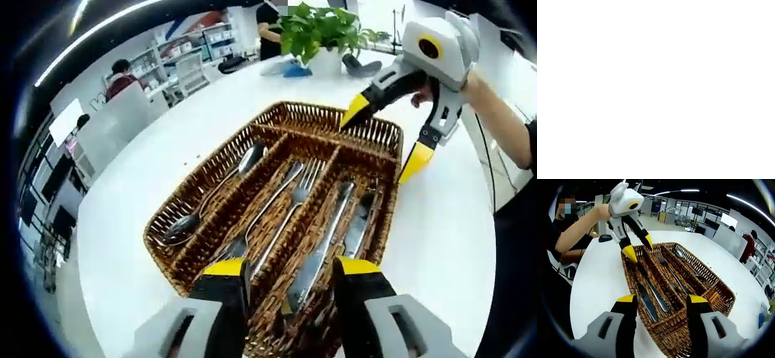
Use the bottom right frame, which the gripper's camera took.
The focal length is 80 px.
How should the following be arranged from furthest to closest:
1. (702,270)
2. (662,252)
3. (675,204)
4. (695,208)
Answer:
1. (675,204)
2. (695,208)
3. (662,252)
4. (702,270)

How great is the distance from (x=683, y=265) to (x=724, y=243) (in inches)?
35.06

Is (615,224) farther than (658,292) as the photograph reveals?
No

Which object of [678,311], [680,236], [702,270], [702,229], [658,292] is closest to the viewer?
[678,311]

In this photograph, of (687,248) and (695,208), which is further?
(695,208)

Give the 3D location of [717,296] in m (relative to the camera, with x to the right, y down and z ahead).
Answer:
(0.190, 0.112, 0.191)

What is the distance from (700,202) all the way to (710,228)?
2252mm

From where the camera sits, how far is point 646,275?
23.9 cm

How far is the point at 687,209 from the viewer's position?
4.169 meters

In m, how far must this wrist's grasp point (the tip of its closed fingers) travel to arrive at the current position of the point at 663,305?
0.063

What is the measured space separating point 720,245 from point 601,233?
8.158 feet

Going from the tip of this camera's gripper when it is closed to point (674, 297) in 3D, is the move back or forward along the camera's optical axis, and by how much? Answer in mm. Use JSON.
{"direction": "forward", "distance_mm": 31}

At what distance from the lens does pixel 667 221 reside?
14.088 feet

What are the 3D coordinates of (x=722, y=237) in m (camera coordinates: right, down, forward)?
(0.784, -0.313, 0.726)

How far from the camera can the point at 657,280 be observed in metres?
0.220

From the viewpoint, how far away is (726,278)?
0.955ft

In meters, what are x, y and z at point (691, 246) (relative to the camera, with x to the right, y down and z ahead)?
(0.208, -0.107, 0.494)

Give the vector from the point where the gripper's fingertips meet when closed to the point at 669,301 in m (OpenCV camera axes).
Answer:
(0.011, 0.042, 0.050)

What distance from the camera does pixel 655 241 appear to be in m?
0.454

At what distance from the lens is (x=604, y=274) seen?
0.215m

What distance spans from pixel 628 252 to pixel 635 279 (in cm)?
8.5

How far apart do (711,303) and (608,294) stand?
297 millimetres

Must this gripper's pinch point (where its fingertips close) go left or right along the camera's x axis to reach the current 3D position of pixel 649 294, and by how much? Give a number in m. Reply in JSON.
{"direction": "left", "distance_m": 0.039}

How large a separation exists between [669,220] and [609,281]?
4.916m

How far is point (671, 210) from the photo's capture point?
455.4 centimetres

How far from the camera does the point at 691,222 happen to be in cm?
426.2

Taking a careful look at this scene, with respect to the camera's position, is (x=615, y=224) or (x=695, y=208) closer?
(x=615, y=224)
